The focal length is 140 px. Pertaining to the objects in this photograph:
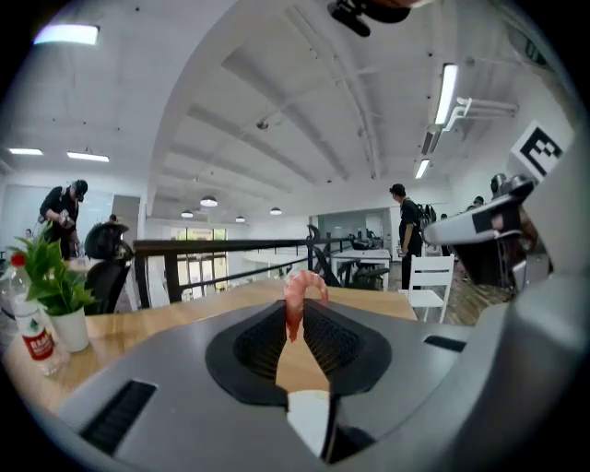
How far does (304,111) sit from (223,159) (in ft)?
10.105

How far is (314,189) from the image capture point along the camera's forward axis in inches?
243.10

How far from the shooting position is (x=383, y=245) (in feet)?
16.979

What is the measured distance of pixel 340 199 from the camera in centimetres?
568.9

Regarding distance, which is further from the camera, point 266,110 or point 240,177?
point 240,177

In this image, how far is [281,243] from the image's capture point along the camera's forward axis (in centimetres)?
124.9

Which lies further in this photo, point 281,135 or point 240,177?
point 240,177

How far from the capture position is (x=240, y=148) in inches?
141.61

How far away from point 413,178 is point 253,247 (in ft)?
20.749

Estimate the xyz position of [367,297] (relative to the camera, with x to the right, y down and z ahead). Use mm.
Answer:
(315, 275, 537)

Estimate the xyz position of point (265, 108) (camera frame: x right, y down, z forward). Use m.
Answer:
(-0.629, -2.654, 2.302)

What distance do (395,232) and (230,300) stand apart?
592.9 cm

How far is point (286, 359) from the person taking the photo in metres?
0.241

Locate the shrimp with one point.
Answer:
(296, 300)

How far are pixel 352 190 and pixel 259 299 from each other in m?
5.918

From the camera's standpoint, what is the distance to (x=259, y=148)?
3601 millimetres

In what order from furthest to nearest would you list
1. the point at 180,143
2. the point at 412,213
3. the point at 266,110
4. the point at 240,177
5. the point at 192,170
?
the point at 240,177
the point at 192,170
the point at 180,143
the point at 266,110
the point at 412,213

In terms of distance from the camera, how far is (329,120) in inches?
103.32
